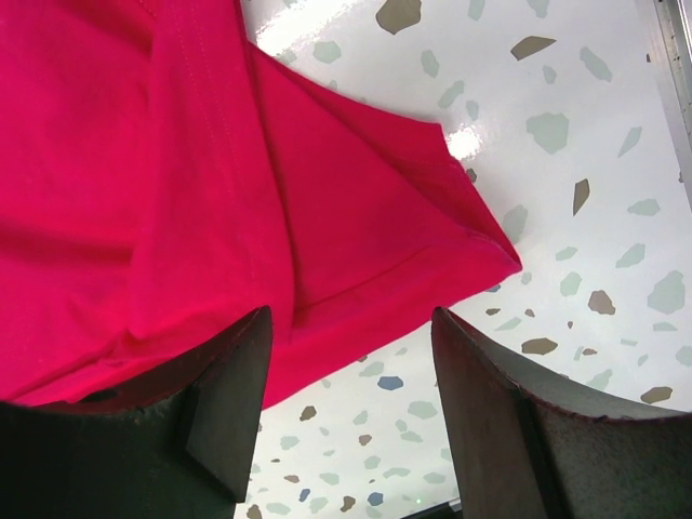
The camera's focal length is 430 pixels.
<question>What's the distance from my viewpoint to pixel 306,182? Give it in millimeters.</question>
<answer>205</answer>
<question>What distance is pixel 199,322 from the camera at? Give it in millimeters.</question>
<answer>237</answer>
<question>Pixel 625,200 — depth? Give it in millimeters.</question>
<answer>213</answer>
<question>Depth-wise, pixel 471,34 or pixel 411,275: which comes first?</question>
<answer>pixel 471,34</answer>
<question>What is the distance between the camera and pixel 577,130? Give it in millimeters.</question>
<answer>198</answer>
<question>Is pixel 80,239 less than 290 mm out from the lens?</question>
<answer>Yep</answer>
